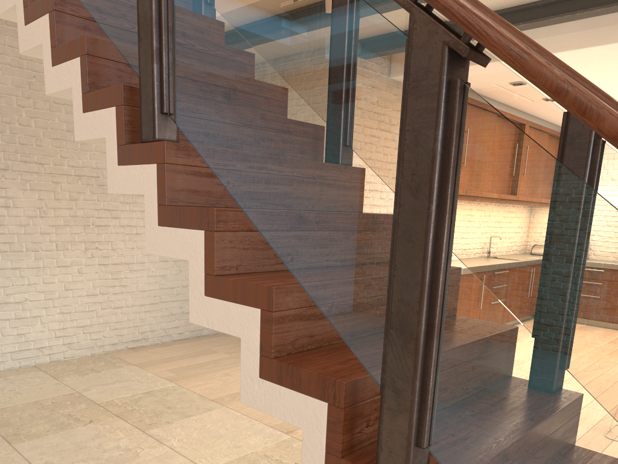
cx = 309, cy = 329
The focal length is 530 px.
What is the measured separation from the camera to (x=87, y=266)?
5.02 meters

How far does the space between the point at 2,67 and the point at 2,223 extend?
4.06 ft

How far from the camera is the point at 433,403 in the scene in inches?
43.9

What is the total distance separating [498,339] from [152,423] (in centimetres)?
310

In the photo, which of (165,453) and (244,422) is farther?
(244,422)

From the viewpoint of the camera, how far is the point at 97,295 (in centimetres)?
514

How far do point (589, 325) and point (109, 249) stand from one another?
4.96m

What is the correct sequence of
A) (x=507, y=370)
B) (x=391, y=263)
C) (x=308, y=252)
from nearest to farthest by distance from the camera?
(x=507, y=370), (x=391, y=263), (x=308, y=252)

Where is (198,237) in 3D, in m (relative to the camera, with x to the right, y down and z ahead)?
(-0.32, -0.27, 1.53)

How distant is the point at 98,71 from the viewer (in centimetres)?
189

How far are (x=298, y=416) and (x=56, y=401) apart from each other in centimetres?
327

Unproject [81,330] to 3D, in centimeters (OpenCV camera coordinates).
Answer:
(-220, 0, 509)

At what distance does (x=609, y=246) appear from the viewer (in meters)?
0.85

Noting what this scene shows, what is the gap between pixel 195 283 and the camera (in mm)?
1578

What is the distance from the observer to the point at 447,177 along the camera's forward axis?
1008mm

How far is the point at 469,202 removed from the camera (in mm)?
1001

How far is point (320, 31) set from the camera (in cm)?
119

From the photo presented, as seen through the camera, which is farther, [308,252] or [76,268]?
[76,268]

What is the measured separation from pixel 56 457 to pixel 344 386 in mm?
2559

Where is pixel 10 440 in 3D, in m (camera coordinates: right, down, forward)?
(-1.88, 0.69, 3.32)

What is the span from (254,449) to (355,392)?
87.1 inches

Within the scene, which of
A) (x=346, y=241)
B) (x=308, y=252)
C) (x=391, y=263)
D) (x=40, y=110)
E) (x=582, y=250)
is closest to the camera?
(x=582, y=250)

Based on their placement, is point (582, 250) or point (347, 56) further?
point (347, 56)
